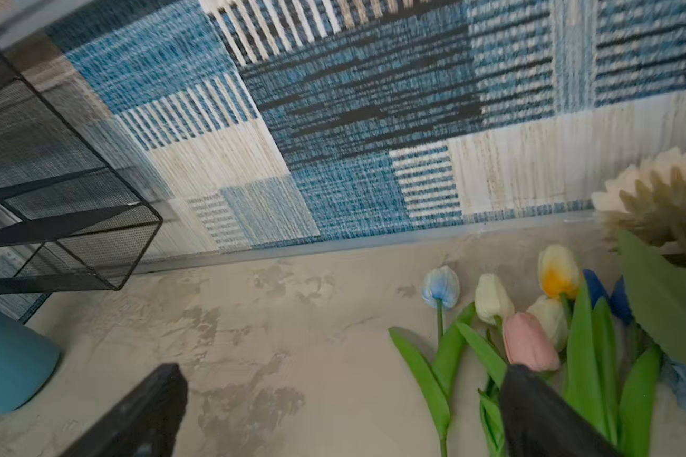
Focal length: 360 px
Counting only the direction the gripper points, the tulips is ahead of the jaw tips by 13.1cm.
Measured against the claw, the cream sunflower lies right.
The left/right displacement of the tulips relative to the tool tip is 14.8cm right.
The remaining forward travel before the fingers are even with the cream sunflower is 17.9cm.
